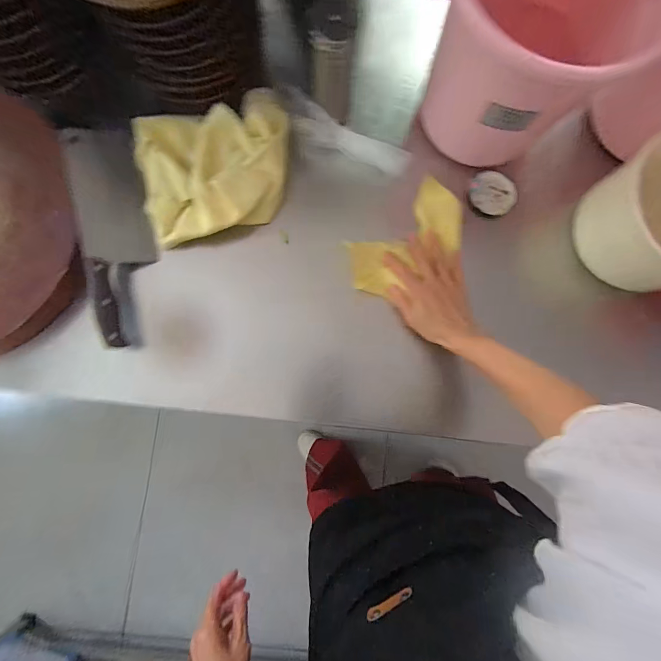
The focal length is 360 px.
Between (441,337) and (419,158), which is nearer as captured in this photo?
(441,337)

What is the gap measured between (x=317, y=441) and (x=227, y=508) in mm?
605

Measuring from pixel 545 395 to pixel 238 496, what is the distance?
5.057ft

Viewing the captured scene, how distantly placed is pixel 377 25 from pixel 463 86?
251 millimetres

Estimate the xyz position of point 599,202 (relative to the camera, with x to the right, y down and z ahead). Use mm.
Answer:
(366, -173, 491)

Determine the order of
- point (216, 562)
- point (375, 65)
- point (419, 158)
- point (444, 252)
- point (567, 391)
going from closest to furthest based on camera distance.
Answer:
point (567, 391), point (444, 252), point (419, 158), point (375, 65), point (216, 562)

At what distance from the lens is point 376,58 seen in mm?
674

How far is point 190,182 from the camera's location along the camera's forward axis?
510 mm

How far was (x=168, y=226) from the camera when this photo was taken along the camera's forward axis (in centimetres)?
53.2

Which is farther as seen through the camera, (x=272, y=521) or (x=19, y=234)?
(x=272, y=521)

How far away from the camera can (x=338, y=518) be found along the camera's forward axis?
722 mm

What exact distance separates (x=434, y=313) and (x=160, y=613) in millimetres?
1554

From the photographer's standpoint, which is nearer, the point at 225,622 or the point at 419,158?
the point at 225,622

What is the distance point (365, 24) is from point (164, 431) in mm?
1371

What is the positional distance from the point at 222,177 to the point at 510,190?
430mm

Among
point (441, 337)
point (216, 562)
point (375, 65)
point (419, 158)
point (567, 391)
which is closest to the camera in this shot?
point (567, 391)

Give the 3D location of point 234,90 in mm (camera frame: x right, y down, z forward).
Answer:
(-134, -338, 518)

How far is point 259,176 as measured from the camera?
509mm

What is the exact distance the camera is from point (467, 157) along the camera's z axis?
0.555 m

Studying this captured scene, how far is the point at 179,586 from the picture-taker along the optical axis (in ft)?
4.604

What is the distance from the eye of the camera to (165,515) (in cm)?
141.7

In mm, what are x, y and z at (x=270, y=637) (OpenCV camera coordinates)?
(-234, 1221, 1442)

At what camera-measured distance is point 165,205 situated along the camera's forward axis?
522mm
